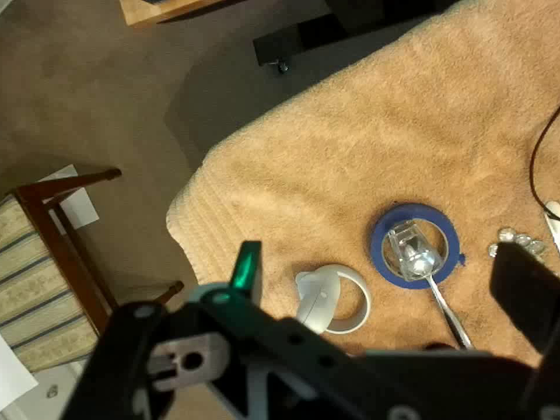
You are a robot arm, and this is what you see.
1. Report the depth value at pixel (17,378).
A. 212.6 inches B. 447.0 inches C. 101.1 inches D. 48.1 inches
D. 48.1 inches
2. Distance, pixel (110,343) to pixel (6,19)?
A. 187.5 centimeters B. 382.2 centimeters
A. 187.5 centimeters
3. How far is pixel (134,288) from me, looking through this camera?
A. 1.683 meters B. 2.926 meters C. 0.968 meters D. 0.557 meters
A. 1.683 meters
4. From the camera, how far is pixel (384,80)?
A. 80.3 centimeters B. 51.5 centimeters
B. 51.5 centimeters
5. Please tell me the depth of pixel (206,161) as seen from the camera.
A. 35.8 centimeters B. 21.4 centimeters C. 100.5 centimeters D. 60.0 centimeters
D. 60.0 centimeters
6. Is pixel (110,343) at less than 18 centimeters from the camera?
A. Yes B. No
A. Yes
